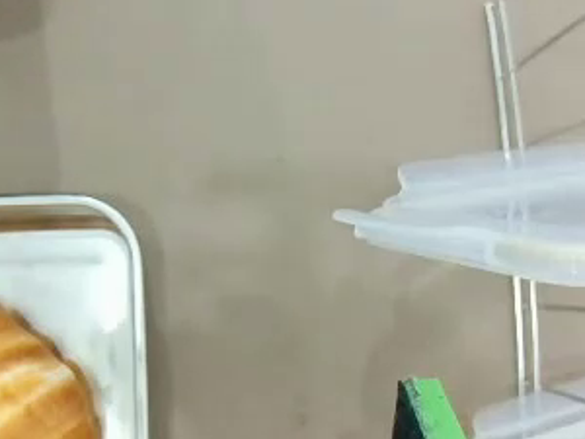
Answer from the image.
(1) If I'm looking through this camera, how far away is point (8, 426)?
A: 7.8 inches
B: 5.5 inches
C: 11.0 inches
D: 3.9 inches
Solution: C
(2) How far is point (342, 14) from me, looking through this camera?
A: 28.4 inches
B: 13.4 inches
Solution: B
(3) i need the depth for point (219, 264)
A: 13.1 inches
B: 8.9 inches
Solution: A
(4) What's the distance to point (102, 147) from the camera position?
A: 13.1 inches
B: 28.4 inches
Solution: A
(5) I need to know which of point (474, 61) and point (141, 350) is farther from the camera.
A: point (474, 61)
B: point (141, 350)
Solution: A
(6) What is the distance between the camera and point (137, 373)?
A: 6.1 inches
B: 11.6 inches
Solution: B
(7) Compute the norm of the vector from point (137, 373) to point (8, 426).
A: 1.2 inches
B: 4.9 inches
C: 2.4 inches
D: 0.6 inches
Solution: C
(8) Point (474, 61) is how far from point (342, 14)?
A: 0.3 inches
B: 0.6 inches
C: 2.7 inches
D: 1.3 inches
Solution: C
